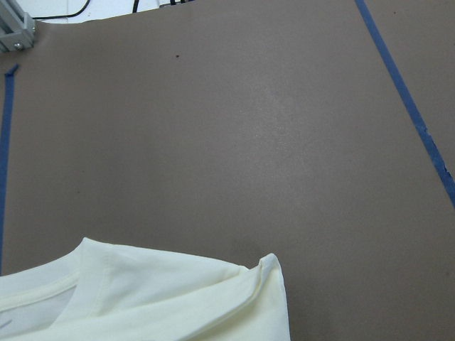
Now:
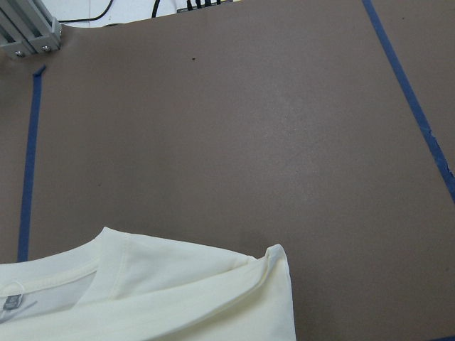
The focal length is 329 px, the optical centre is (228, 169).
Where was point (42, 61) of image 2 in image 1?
[14, 60]
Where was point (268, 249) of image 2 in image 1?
[261, 259]
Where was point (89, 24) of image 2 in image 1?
[67, 21]
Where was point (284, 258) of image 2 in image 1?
[277, 268]
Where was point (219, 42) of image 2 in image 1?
[204, 39]
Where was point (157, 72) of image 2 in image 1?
[139, 70]
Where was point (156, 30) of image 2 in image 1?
[137, 26]
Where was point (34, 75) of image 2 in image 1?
[6, 75]
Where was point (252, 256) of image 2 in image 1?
[243, 266]
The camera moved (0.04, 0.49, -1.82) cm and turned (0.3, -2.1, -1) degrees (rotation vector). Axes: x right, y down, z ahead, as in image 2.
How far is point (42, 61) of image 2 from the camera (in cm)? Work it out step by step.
Same point in image 1: (14, 60)
Lens distortion: small
Without the rotation = (14, 60) rotated by (-0.3, 2.1, 1) degrees = (33, 61)
Disparity in x = 33 - 42 = -9 px, too small to triangulate
Depth by eye ≈ 39.8 cm
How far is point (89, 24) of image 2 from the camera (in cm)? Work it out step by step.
Same point in image 1: (67, 21)
Lens distortion: small
Without the rotation = (67, 21) rotated by (-0.3, 2.1, 1) degrees = (85, 23)
Disparity in x = 85 - 89 = -4 px, too small to triangulate
Depth by eye ≈ 57.1 cm
